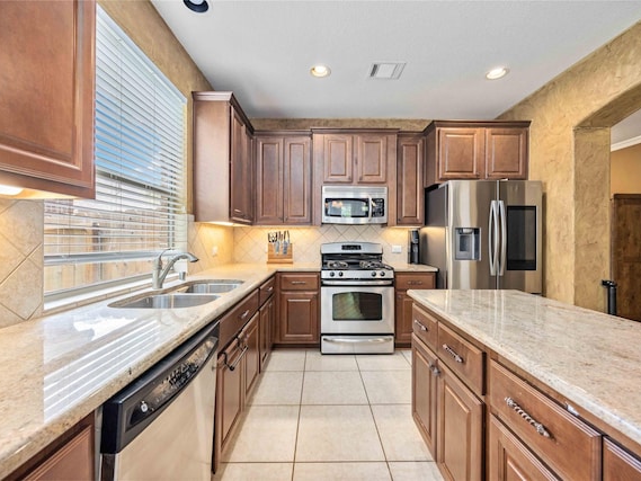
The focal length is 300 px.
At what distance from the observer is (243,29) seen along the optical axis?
83.3 inches

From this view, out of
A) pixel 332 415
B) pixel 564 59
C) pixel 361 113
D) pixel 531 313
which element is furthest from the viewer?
pixel 361 113

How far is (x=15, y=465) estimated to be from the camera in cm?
49

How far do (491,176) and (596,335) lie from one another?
263 centimetres

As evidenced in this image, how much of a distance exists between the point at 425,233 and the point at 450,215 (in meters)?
0.63

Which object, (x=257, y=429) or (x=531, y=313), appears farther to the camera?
(x=257, y=429)

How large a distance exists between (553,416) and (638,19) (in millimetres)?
2787

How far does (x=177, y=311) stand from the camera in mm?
1352

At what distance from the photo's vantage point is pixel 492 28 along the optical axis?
2.10 m

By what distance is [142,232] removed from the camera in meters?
1.98

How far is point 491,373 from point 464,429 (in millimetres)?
321

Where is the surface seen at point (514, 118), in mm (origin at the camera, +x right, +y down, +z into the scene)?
(2227, -1399, 3395)

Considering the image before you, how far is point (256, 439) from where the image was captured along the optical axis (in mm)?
1807

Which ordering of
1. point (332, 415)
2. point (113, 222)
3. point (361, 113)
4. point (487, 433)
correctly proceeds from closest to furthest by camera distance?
point (487, 433) < point (113, 222) < point (332, 415) < point (361, 113)

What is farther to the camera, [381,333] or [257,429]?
[381,333]

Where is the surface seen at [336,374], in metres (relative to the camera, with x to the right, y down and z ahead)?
(0.14, 1.19, 2.64)

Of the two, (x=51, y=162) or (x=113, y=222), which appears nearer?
(x=51, y=162)

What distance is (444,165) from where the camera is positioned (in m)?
3.21

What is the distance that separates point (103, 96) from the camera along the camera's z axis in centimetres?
154

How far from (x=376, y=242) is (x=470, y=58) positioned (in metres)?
2.09

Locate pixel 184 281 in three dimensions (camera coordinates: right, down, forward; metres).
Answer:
(-1.03, 0.31, 2.26)

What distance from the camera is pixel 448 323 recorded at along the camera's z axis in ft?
4.47

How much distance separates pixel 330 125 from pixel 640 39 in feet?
8.80
